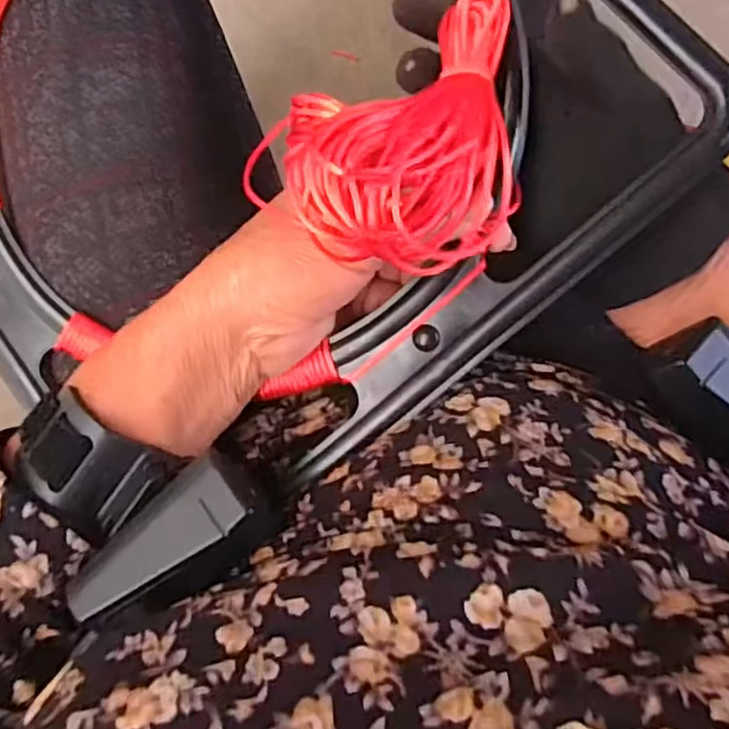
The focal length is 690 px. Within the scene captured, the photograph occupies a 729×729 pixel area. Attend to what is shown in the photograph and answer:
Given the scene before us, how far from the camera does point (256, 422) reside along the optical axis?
1.031 ft

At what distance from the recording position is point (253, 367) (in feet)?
0.91

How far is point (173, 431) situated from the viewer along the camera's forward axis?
0.27 m

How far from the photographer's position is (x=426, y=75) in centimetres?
27.4

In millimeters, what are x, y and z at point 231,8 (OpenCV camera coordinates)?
(-179, -479, 848)

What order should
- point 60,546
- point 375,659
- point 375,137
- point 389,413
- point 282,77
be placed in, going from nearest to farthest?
point 375,659 → point 375,137 → point 60,546 → point 389,413 → point 282,77

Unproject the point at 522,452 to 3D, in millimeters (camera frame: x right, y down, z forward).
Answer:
(56, 28, 260)

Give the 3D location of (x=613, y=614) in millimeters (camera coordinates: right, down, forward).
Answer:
(67, 66, 209)

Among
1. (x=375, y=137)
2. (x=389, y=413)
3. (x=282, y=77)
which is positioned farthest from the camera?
(x=282, y=77)

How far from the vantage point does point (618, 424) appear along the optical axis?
27.7 cm

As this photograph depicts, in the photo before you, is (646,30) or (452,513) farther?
(646,30)

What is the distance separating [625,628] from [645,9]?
0.755 feet

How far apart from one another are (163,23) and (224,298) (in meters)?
0.17

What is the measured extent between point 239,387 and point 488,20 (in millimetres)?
174

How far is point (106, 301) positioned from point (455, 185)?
0.562ft

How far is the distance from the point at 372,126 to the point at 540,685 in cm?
17.1

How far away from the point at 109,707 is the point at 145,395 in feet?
0.33

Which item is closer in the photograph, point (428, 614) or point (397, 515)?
point (428, 614)

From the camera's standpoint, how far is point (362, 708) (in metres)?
0.19

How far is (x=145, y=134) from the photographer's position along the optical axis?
0.31m

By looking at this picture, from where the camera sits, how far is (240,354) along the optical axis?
0.27 metres

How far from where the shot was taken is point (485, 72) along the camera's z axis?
0.26m

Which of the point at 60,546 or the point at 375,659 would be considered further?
the point at 60,546
